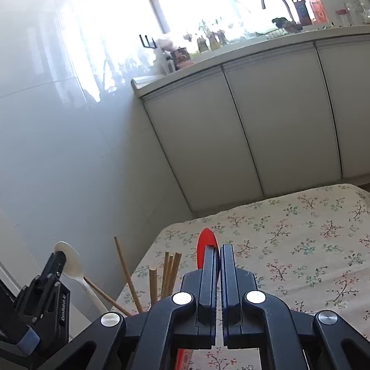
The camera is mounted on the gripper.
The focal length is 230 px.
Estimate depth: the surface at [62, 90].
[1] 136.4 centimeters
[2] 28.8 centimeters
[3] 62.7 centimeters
[3]
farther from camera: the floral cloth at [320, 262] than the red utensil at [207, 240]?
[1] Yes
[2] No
[1]
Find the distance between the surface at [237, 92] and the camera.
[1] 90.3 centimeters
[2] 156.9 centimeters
[1]
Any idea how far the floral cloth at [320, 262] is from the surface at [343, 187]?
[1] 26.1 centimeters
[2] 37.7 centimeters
[1]
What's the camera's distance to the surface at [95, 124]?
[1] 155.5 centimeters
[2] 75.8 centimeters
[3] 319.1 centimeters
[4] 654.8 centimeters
[2]
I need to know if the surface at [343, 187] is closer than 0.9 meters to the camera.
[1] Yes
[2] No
[1]
